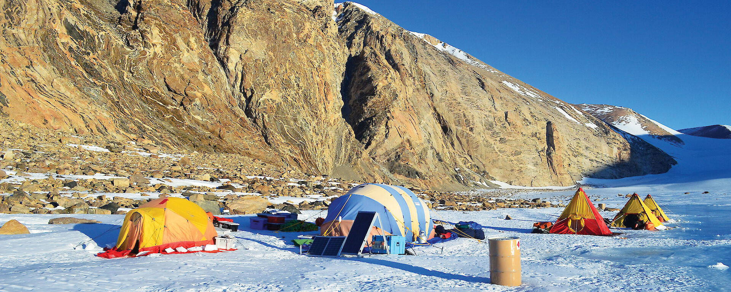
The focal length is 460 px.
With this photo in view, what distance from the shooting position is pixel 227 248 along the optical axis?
34.7ft

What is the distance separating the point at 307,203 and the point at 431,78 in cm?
5029

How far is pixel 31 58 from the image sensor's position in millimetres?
27500

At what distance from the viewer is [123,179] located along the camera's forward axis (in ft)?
63.0

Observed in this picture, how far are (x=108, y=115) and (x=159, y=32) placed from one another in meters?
9.79

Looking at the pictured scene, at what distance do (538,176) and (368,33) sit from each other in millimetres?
32031

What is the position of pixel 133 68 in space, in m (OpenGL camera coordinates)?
(-16.77, 5.64, -33.12)

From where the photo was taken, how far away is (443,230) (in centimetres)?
1409

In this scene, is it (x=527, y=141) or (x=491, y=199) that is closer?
(x=491, y=199)

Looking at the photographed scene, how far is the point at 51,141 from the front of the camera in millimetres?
23719

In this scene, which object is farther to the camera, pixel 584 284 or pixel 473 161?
pixel 473 161

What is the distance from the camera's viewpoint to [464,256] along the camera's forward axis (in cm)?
1052

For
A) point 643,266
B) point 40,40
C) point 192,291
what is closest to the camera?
point 192,291

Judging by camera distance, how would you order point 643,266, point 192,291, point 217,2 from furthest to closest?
point 217,2 → point 643,266 → point 192,291

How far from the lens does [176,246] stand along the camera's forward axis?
10.1 m

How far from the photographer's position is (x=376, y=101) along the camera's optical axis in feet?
177

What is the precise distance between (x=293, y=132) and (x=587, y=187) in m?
47.6

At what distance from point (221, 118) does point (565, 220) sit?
27585 mm

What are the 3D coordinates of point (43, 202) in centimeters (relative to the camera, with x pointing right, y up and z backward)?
(-1057, -185, -1504)

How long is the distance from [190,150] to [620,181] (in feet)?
224

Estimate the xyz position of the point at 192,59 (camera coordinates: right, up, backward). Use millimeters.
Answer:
(-13978, 6981, -36875)

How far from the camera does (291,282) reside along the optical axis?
737 centimetres

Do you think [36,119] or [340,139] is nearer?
[36,119]
